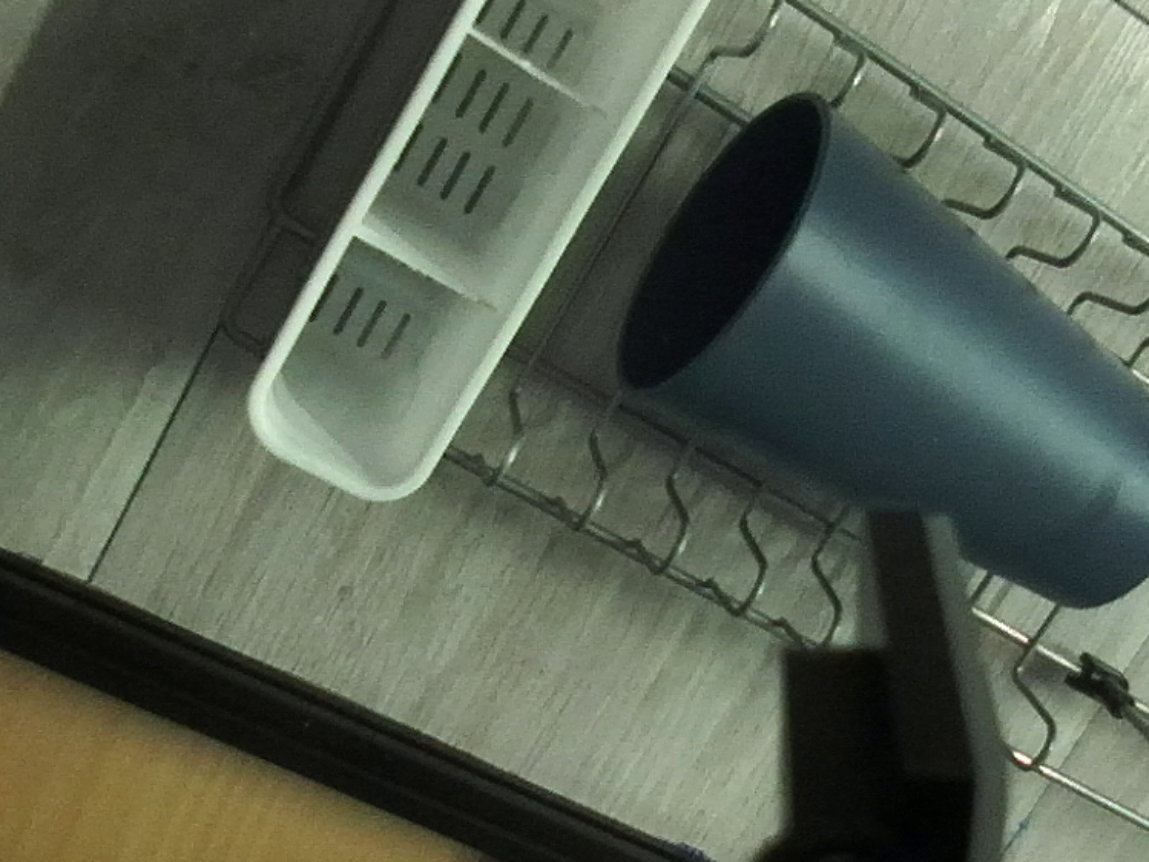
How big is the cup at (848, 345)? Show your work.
True size ≈ 15.8 cm
Edges: (680, 206), (1136, 584)
Size in the image = √((1136 − 680)² + (584 − 206)²) = 592 px
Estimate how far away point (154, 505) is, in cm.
47.3
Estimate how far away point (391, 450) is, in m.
0.39
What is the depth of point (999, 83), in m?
0.48
